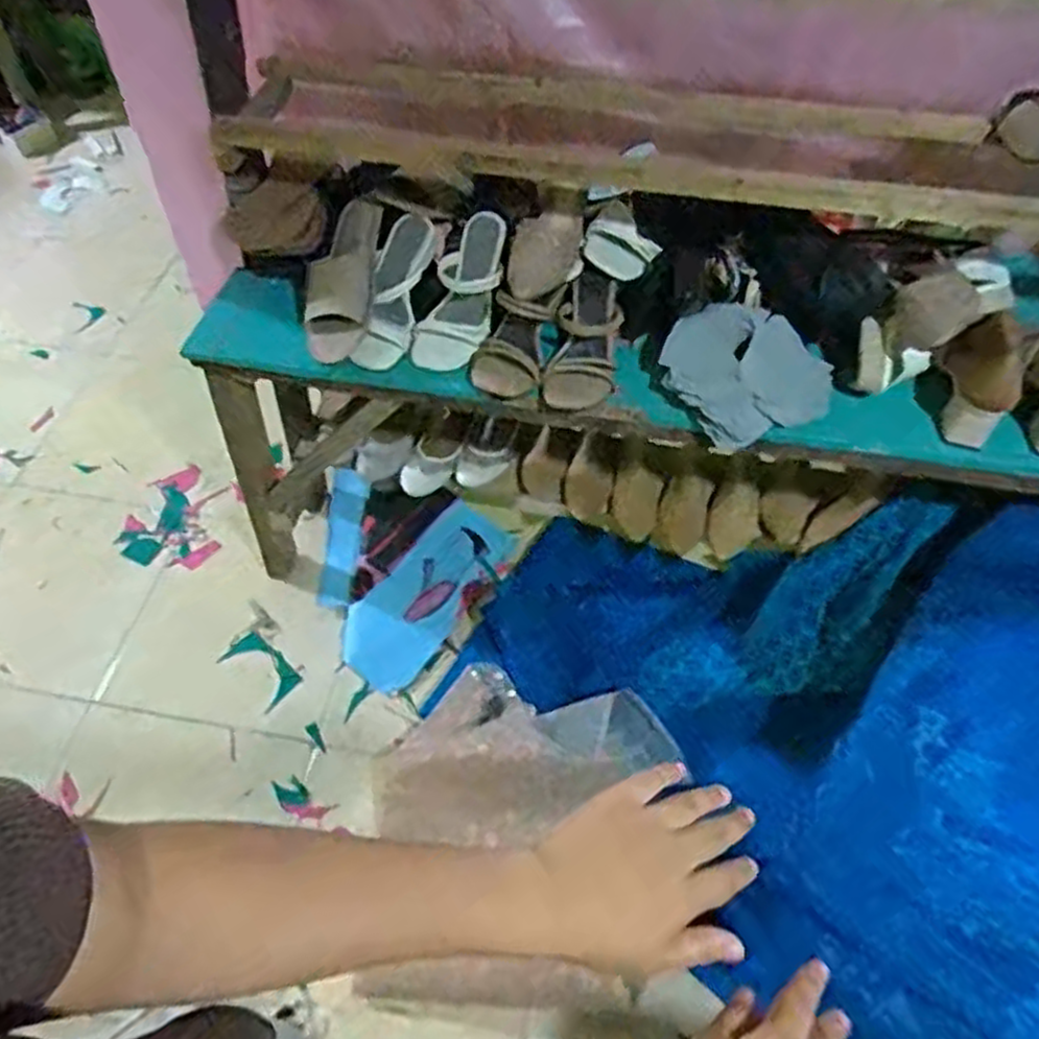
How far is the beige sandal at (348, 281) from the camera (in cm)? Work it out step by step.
Opposite edges: (351, 201), (326, 364)
True span ≈ 21.9 cm
Span in pixels = √((351 - 326)² + (364 - 201)²) = 165 px
Focal length ≈ 770 px
Depth = focal length · true span / span in pixels = 770 · 21.9 / 165 = 102.2 cm
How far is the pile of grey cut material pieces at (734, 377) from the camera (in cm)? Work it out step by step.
Opposite edges: (691, 313), (792, 427)
True span ≈ 18.5 cm
Span in pixels = √((792 - 691)² + (427 - 313)²) = 152 px
Depth = focal length · true span / span in pixels = 770 · 18.5 / 152 = 93.7 cm
